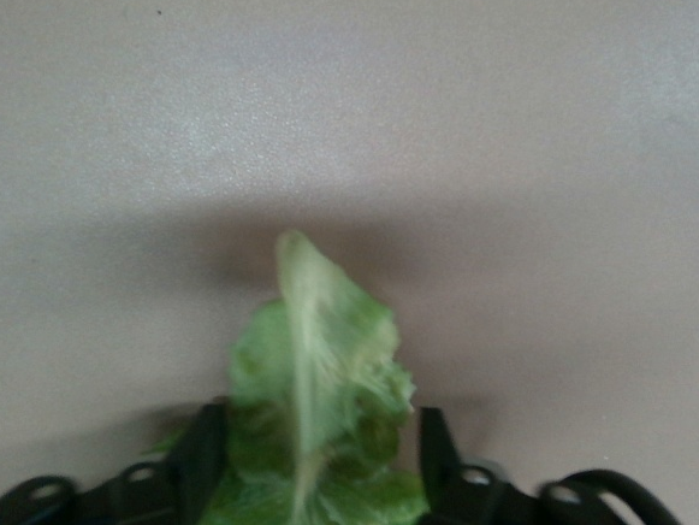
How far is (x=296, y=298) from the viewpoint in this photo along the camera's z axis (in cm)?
13.1

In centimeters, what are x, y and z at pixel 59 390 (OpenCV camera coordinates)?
(-9.2, 4.1, 14.9)

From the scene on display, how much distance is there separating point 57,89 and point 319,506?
14.3 cm

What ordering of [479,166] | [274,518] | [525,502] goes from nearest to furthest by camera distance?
[525,502], [274,518], [479,166]

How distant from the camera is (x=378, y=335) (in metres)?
0.135

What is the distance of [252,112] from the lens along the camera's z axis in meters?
0.144

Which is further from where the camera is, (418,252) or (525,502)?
(418,252)

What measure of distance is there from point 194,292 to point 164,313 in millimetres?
12

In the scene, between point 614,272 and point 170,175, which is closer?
point 170,175

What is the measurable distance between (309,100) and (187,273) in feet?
0.220

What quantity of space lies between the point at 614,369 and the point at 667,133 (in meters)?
0.087

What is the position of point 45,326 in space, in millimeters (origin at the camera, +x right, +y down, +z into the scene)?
(-95, 20, 145)

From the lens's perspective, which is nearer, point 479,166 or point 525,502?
point 525,502

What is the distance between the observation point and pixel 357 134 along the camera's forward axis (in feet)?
0.487

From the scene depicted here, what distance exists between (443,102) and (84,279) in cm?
12.7

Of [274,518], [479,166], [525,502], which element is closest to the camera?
[525,502]

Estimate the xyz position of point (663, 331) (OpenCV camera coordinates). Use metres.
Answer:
(0.118, 0.026, 0.172)

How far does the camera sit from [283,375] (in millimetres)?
135

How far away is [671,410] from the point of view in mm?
177

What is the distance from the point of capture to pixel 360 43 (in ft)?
0.475

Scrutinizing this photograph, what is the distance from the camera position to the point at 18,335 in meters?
0.145

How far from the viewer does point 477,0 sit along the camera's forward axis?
0.483ft

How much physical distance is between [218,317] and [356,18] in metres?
0.104
